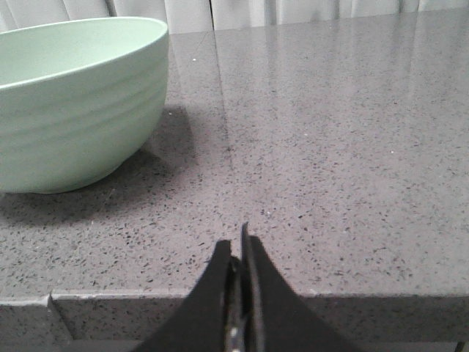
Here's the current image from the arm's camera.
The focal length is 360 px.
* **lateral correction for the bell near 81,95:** no bell visible
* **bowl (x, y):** 73,103
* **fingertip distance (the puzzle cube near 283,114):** no puzzle cube in this image
